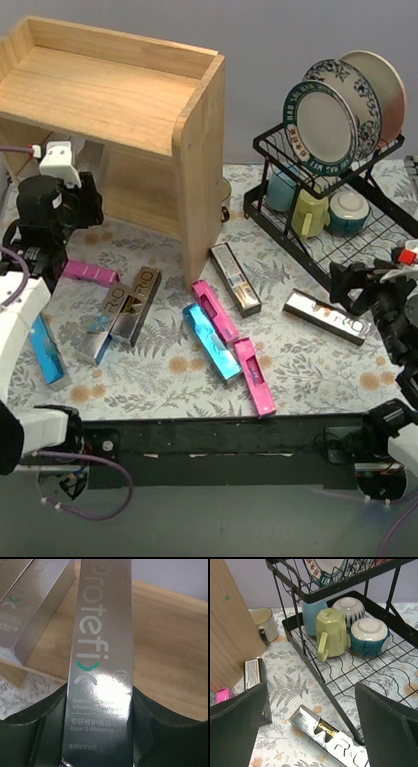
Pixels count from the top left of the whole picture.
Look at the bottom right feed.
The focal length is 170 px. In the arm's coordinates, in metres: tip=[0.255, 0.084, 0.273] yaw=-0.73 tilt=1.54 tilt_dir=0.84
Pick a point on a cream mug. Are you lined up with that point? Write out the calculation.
Cream mug: pixel (263, 623)
Going straight down, the gripper lands at: (326, 746)
Error right in the picture ≈ -0.165 m
Error up in the picture ≈ 0.328 m
Picture right, in the arm's axes = (cos(yaw), sin(yaw)) = (cos(-0.73), sin(-0.73)) = (0.745, -0.667)
Picture up, in the arm's axes = (-sin(yaw), cos(yaw)) = (0.667, 0.745)
Move = error right × picture right + error up × picture up = -0.165 × (0.745, -0.667) + 0.328 × (0.667, 0.745) = (0.096, 0.354) m
Target = tip + move = (0.255, 0.084) + (0.096, 0.354) = (0.351, 0.438) m
Length of the move = √(0.096² + 0.354²) = 0.367 m
Lined up (within 0.02 m)? 0.367 ≥ 0.02, so no
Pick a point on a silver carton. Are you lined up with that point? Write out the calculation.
Silver carton: pixel (329, 737)
Going straight down, the gripper lands at: (326, 746)
Error right in the picture ≈ 0.007 m
Error up in the picture ≈ 0.015 m
Picture right, in the arm's axes = (cos(yaw), sin(yaw)) = (cos(-0.73), sin(-0.73)) = (0.745, -0.667)
Picture up, in the arm's axes = (-sin(yaw), cos(yaw)) = (0.667, 0.745)
Move = error right × picture right + error up × picture up = 0.007 × (0.745, -0.667) + 0.015 × (0.667, 0.745) = (0.015, 0.007) m
Target = tip + move = (0.255, 0.084) + (0.015, 0.007) = (0.270, 0.091) m
Length of the move = √(0.015² + 0.007²) = 0.017 m
Lined up (within 0.02 m)? 0.017 < 0.02, so yes
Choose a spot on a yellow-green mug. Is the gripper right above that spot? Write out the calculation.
Yellow-green mug: pixel (331, 633)
Going straight down, the gripper lands at: (326, 746)
Error right in the picture ≈ 0.028 m
Error up in the picture ≈ 0.232 m
Picture right, in the arm's axes = (cos(yaw), sin(yaw)) = (cos(-0.73), sin(-0.73)) = (0.745, -0.667)
Picture up, in the arm's axes = (-sin(yaw), cos(yaw)) = (0.667, 0.745)
Move = error right × picture right + error up × picture up = 0.028 × (0.745, -0.667) + 0.232 × (0.667, 0.745) = (0.176, 0.154) m
Target = tip + move = (0.255, 0.084) + (0.176, 0.154) = (0.431, 0.238) m
Length of the move = √(0.176² + 0.154²) = 0.234 m
Lined up (within 0.02 m)? 0.234 ≥ 0.02, so no
